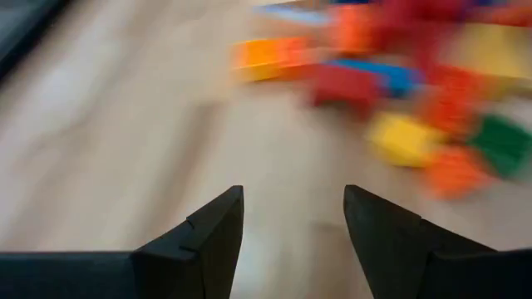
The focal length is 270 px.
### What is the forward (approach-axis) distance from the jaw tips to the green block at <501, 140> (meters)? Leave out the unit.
0.091

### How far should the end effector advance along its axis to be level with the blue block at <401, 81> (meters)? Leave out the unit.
0.141

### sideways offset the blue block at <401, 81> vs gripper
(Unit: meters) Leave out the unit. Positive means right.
0.104

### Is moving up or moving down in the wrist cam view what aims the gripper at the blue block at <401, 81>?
up

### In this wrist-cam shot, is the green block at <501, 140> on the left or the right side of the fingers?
right

